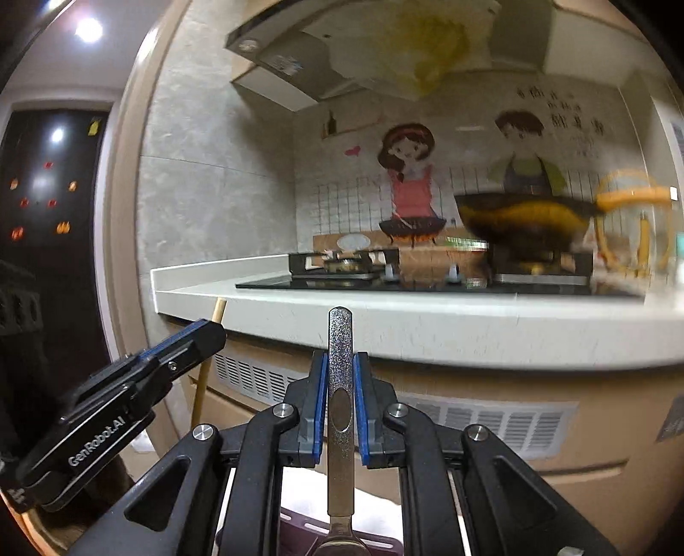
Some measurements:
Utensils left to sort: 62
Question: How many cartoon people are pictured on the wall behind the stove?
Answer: Two people

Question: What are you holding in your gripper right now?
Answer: I'm holding the metal handle of an upright utensil.

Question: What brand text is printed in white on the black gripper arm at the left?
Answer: GenRobot.AI

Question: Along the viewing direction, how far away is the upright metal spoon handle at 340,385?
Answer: 9.9 cm

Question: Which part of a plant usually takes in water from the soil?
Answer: The roots

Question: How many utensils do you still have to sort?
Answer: I still have 62 utensils left to sort.

